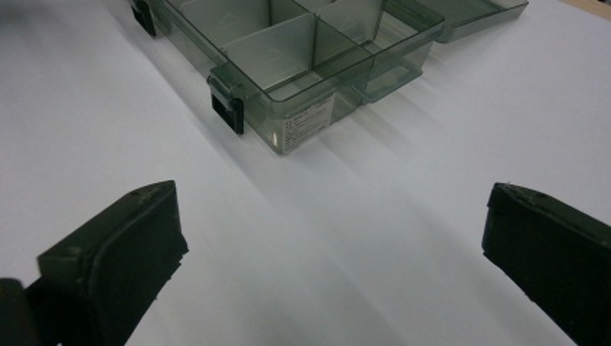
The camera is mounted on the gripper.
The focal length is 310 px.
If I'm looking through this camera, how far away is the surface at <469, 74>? 227mm
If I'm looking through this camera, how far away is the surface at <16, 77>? 201mm
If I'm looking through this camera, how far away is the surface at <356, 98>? 186mm
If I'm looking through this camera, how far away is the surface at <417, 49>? 185mm
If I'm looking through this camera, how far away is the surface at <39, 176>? 161mm
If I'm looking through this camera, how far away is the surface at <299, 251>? 145mm
